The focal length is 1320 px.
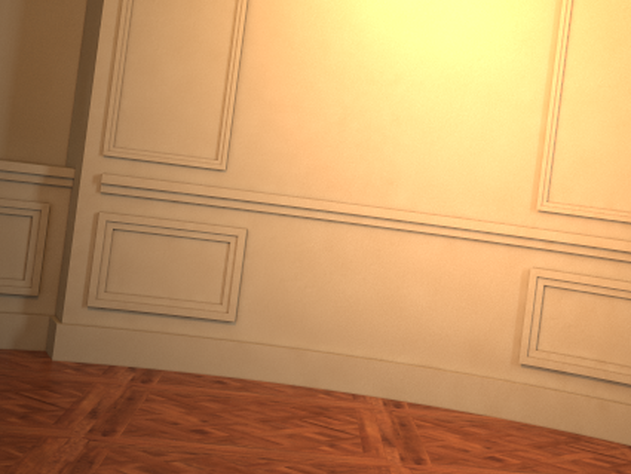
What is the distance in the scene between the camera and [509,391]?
19.8 ft

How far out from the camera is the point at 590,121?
588 cm

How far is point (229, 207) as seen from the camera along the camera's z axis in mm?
6424

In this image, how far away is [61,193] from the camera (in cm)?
663

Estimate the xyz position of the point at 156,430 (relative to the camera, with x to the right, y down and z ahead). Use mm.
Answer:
(-577, 713, 5086)

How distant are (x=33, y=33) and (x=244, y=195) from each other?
139 cm

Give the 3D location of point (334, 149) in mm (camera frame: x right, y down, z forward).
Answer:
(94, -419, 6344)

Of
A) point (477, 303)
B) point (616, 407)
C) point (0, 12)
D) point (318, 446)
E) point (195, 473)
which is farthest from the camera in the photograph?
point (0, 12)

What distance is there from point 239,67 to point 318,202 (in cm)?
75

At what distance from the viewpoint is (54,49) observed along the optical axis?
6.82m

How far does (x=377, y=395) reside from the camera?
20.6ft

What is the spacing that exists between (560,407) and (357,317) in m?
1.08

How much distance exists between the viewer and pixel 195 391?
5963 mm

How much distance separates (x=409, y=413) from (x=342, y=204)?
1051 millimetres

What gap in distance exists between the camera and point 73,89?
687cm

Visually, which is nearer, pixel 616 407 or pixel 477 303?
pixel 616 407

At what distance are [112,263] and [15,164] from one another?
658 millimetres

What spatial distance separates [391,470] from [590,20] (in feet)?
7.69

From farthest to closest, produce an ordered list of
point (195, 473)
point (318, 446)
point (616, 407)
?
point (616, 407) > point (318, 446) > point (195, 473)

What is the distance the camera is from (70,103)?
6.87 m

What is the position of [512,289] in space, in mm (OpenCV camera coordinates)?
(911, 243, 6060)

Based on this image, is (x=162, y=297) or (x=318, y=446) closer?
(x=318, y=446)

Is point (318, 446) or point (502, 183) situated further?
point (502, 183)
